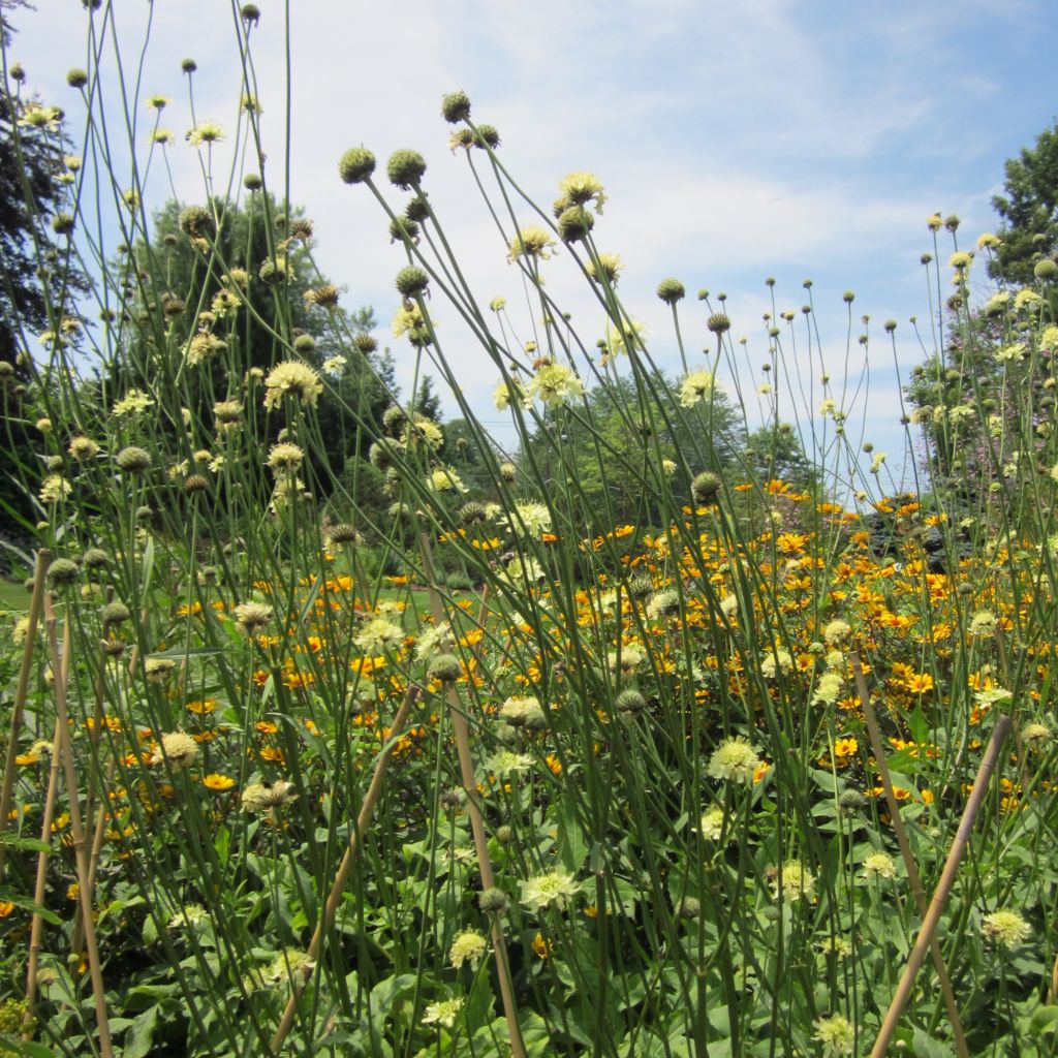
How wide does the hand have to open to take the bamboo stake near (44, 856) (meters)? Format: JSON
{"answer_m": 0.01}
